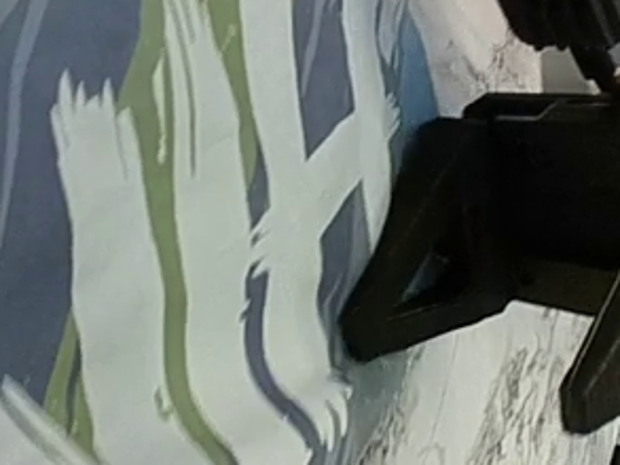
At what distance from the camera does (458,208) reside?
20.8 centimetres

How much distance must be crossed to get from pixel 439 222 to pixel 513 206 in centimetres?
3.4

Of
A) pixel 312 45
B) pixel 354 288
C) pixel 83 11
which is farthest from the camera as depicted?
pixel 354 288

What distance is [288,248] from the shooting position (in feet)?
0.519

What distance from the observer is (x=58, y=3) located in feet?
0.336

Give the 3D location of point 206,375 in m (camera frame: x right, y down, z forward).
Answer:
(-0.020, 0.028, 0.135)

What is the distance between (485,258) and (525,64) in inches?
10.23

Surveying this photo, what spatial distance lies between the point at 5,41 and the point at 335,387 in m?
0.118

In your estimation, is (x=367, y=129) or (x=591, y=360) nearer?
(x=591, y=360)

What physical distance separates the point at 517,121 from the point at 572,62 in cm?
2.4

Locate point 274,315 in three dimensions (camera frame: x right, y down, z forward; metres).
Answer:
(-0.008, 0.018, 0.154)

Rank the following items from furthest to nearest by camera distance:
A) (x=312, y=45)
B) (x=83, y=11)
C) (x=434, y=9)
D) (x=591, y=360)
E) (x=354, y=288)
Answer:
(x=434, y=9)
(x=354, y=288)
(x=312, y=45)
(x=591, y=360)
(x=83, y=11)

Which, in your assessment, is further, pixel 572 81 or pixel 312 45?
pixel 572 81

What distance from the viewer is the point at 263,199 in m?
0.150

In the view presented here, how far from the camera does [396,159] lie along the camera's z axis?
0.671 ft

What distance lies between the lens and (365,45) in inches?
7.37

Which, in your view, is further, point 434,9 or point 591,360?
point 434,9

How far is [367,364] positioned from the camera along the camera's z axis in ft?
0.672

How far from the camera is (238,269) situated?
14.3 centimetres

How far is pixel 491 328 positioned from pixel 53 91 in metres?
0.260

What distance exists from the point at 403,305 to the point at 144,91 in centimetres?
10.6

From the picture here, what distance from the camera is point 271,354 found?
153mm

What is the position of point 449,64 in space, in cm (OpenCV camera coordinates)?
(6.4, -7.6, 31.4)
